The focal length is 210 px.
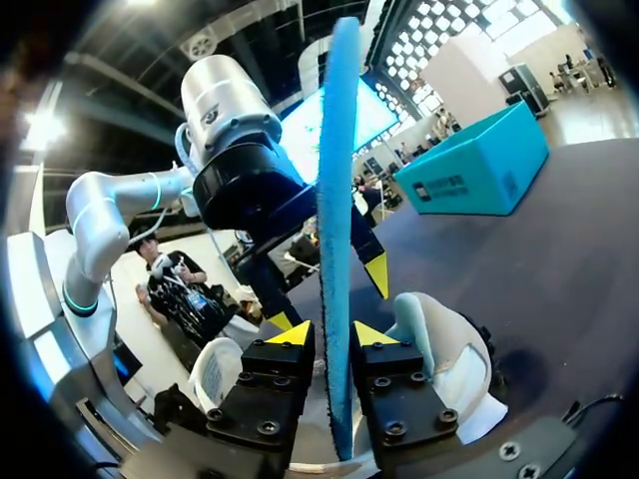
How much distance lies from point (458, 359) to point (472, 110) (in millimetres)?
6163

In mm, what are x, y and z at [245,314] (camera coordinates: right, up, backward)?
(-1644, -1292, -3526)

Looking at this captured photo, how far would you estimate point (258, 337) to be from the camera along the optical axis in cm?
57.6

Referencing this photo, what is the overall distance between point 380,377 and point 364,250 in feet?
0.357

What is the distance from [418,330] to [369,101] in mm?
1727

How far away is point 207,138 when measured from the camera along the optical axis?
15.3cm

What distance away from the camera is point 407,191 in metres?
0.569

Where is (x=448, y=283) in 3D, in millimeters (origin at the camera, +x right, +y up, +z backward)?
(163, -54, -262)

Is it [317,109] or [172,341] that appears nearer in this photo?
[317,109]

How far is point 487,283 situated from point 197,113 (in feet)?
1.259

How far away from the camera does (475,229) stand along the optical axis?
31.7 cm

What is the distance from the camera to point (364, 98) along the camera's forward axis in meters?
1.341

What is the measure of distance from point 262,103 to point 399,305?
0.221 meters

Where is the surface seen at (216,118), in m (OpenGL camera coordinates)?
(-0.112, 0.121, -0.150)

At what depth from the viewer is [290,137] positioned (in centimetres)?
162.9

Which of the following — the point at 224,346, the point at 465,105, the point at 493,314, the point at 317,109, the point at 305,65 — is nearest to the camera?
the point at 224,346

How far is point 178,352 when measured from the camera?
198.6 cm

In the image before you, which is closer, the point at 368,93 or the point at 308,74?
the point at 368,93

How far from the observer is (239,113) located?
15.3 cm

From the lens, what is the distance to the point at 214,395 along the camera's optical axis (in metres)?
0.080

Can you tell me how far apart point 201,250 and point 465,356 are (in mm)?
5182

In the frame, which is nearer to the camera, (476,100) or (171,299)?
(171,299)

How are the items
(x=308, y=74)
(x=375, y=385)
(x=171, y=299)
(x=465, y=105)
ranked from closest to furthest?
1. (x=375, y=385)
2. (x=171, y=299)
3. (x=465, y=105)
4. (x=308, y=74)
